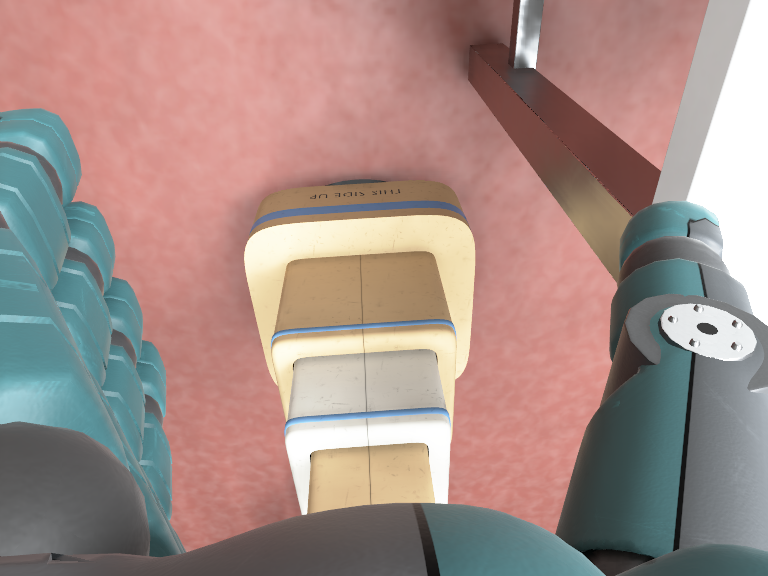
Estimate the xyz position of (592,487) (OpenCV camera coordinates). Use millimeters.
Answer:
(36, 34, 90)

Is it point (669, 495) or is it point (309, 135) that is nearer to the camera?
point (669, 495)

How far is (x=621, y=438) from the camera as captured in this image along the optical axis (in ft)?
0.309

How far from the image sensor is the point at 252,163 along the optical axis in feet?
3.926

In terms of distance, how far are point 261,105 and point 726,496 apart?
1170 millimetres

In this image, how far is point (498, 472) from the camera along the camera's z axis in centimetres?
192.3

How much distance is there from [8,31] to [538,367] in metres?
1.549

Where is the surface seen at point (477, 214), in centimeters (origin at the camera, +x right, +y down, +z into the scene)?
(23.4, -18.4, 130.2)

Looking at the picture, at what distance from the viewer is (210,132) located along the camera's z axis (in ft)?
3.776

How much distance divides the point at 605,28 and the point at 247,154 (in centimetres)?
80.7

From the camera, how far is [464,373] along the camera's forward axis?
1.620m

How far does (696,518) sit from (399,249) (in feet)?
3.440

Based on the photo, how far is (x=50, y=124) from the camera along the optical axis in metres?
0.137

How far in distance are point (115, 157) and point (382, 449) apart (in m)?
0.893

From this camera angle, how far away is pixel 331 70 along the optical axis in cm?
108.9

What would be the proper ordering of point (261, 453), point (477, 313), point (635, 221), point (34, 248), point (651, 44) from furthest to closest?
point (261, 453) > point (477, 313) > point (651, 44) > point (635, 221) > point (34, 248)

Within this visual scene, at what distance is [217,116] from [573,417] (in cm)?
143.9

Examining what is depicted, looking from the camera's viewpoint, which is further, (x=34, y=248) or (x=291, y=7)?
(x=291, y=7)

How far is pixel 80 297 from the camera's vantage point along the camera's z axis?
0.399 ft

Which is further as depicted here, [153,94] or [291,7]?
[153,94]

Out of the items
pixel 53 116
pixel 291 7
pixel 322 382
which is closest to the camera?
pixel 53 116

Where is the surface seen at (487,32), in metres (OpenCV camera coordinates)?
(0.211, -0.521, 1.063)

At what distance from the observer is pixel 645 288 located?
0.132 meters
